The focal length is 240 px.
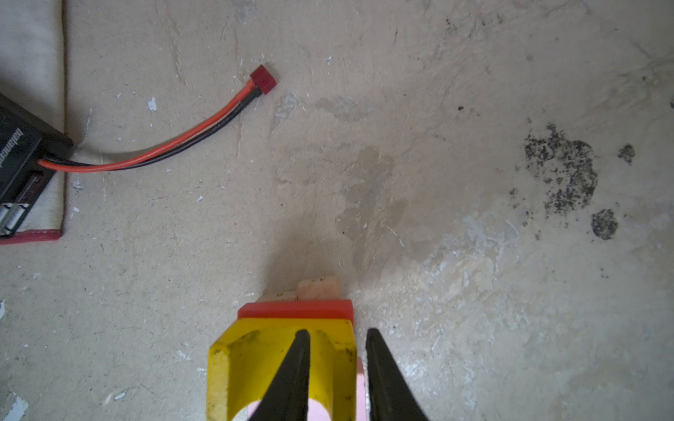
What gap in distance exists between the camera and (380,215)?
155 millimetres

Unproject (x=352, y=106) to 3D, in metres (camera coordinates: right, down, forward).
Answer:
(0.011, -0.064, 0.159)

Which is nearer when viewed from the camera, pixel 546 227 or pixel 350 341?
pixel 350 341

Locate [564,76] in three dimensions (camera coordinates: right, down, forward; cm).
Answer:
(15.7, -8.6, 16.3)

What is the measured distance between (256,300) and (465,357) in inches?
5.42

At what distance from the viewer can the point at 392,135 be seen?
15.8 cm

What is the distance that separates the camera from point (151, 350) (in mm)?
148

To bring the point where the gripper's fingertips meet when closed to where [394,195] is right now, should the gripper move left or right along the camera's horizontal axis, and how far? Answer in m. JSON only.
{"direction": "right", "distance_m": 0.039}

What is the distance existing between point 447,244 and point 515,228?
0.047 meters

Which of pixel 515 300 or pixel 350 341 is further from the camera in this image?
pixel 515 300

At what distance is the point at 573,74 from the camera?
0.164 meters

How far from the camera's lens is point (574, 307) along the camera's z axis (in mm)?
155

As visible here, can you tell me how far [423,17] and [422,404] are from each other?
0.240 metres

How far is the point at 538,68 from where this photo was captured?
16.3 centimetres

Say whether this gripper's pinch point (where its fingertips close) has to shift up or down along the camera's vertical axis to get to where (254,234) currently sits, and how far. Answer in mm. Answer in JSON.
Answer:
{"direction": "up", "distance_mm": 35}

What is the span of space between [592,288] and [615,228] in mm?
41

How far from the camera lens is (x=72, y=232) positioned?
0.493 feet

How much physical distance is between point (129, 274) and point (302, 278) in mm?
110

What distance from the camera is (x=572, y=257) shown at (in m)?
0.157

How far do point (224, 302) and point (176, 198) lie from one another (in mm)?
70

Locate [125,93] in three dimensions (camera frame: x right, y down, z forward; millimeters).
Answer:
(-139, -71, 156)

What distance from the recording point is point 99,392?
0.478 ft

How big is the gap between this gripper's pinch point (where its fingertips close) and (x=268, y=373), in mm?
37

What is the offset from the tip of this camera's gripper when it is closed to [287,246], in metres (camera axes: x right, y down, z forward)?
(-0.030, -0.028, 0.059)
